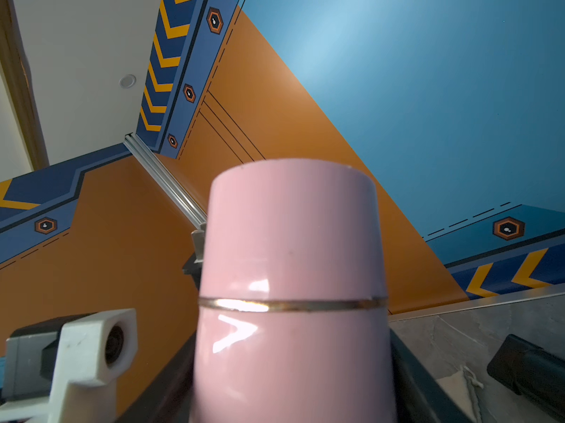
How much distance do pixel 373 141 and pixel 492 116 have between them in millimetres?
184

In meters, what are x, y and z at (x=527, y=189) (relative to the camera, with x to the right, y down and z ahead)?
(0.404, -0.034, 0.368)

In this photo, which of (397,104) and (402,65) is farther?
(397,104)

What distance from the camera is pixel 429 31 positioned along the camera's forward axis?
1.124 ft

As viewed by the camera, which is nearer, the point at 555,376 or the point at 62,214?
the point at 555,376

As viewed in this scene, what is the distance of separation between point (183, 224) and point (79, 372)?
0.813 metres

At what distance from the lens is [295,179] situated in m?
0.066

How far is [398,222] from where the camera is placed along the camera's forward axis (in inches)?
20.31

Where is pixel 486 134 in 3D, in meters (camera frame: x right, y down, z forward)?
(0.331, -0.116, 0.364)

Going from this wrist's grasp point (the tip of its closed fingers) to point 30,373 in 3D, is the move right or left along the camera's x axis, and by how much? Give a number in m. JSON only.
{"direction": "left", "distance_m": 0.123}

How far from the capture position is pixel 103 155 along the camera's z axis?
84.2 centimetres

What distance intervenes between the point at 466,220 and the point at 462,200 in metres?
0.043

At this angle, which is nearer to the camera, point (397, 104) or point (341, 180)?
point (341, 180)

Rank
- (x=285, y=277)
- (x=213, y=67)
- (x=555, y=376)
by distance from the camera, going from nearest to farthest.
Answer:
(x=285, y=277) → (x=555, y=376) → (x=213, y=67)

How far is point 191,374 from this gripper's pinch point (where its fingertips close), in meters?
0.039

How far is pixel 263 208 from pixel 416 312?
66.0 cm

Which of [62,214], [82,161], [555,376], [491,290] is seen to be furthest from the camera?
[82,161]

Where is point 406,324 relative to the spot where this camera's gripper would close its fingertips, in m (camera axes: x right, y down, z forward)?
(0.298, 0.207, 0.469)

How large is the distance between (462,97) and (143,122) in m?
0.913

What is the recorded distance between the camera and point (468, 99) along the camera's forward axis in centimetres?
35.6

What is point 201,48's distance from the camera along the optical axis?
573mm

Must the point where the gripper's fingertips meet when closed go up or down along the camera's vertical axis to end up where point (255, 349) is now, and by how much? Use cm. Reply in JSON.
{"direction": "up", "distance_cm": 1.7}

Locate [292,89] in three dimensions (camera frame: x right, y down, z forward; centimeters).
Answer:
(2.2, -24.4, 50.0)

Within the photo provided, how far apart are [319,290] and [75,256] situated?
2.839ft

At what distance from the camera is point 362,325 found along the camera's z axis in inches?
2.52

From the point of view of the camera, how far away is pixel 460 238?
461 millimetres

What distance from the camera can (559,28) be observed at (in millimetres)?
276
